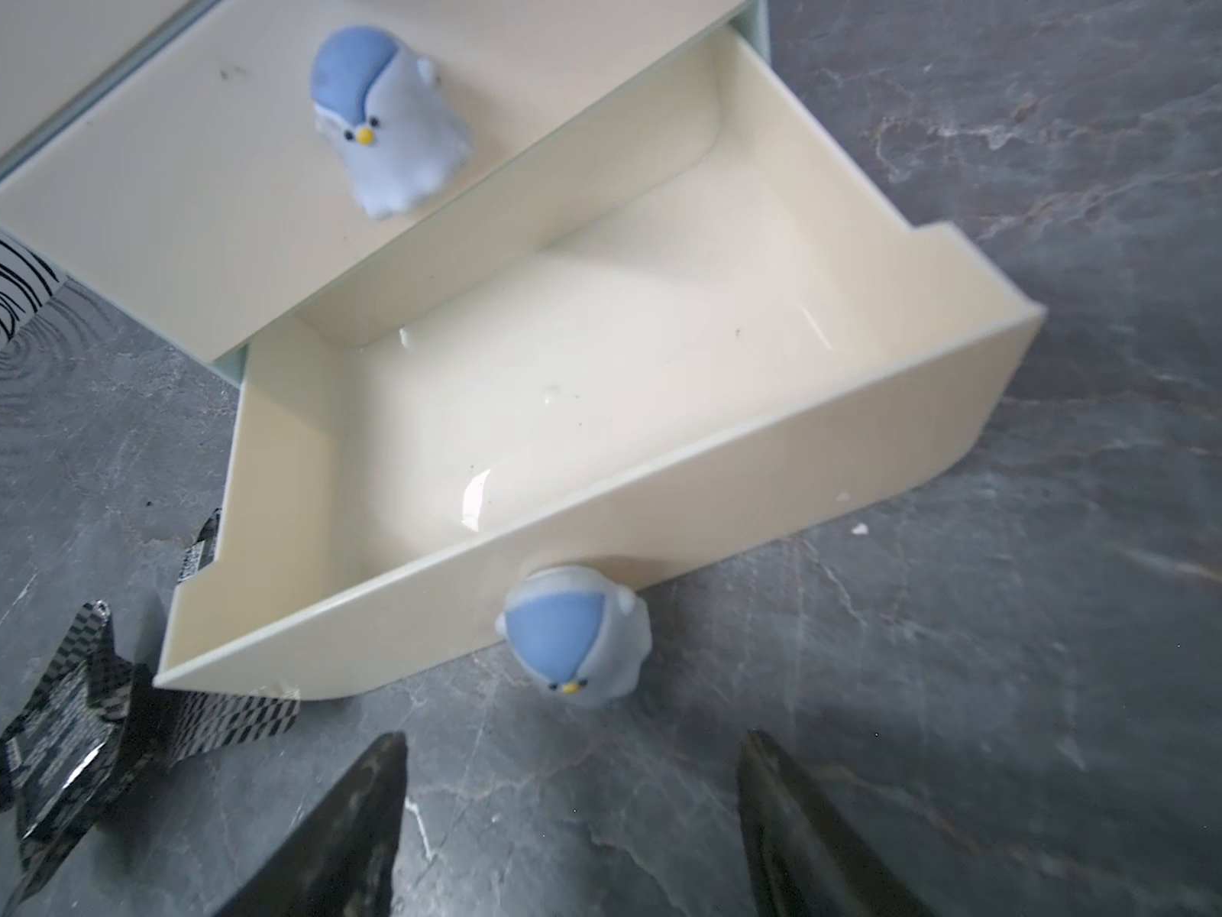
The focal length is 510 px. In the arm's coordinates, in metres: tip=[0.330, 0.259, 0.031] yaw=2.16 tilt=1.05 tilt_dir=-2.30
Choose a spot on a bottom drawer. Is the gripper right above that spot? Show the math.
Bottom drawer: at (687, 354)
Going straight down, the gripper lands at: (618, 755)
Gap right in the image ≈ 0.026 m
Gap up in the image ≈ 0.097 m
Image right, in the arm's axes = (cos(yaw), sin(yaw)) = (cos(2.16), sin(2.16)) = (-0.556, 0.831)
Image up, in the arm's axes = (-sin(yaw), cos(yaw)) = (-0.831, -0.556)
Move = gap right × image right + gap up × image up = 0.026 × (-0.556, 0.831) + 0.097 × (-0.831, -0.556) = (-0.095, -0.032) m
Goal = tip + move = (0.330, 0.259) + (-0.095, -0.032) = (0.235, 0.227) m
Distance to move = √((-0.095)² + (-0.032)²) = 0.100 m
Lined up (within 0.02 m)? 0.100 ≥ 0.02, so no
